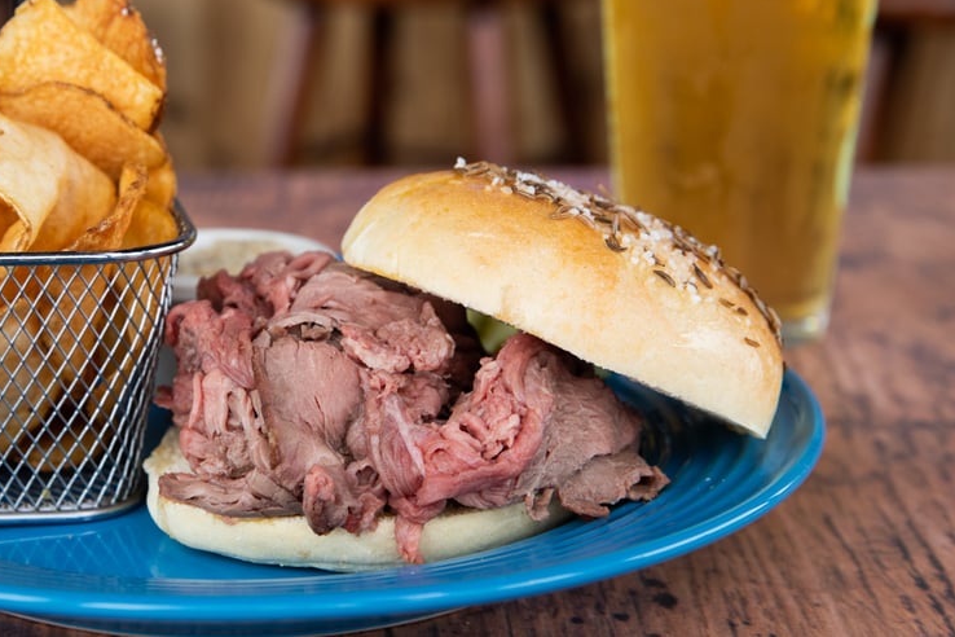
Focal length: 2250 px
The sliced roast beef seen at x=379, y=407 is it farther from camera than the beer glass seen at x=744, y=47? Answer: no
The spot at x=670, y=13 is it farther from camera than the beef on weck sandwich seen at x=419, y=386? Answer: yes
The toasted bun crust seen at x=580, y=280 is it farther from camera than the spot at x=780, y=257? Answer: no
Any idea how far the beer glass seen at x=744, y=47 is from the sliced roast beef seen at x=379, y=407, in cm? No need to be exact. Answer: approx. 21 centimeters
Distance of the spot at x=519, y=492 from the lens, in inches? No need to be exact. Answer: approx. 19 inches
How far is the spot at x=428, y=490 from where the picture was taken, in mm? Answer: approx. 480 millimeters
